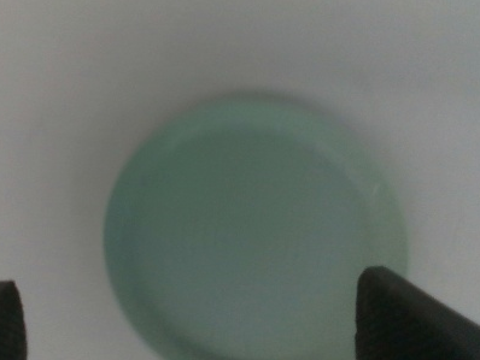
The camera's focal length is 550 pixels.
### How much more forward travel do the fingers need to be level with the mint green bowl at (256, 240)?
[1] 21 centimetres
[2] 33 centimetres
1

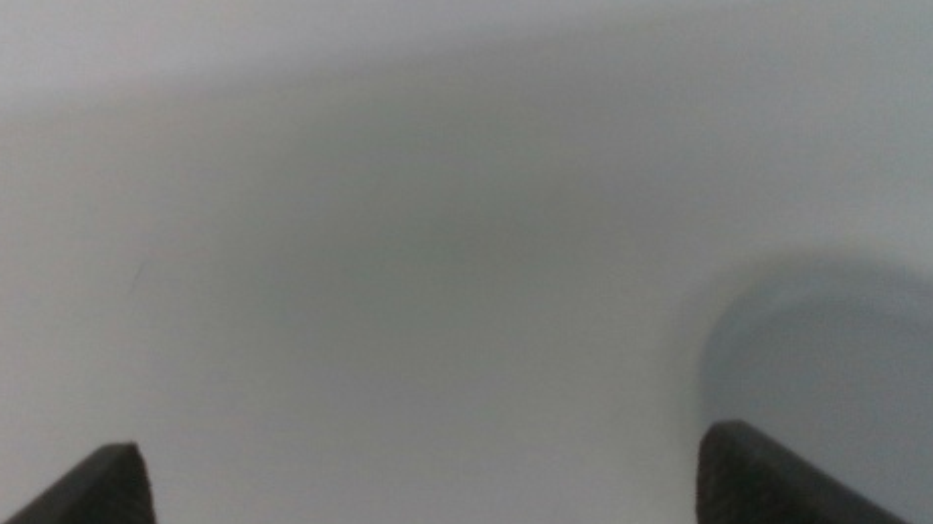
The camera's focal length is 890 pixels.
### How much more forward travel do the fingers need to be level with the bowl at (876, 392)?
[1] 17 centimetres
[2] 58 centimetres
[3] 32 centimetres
3

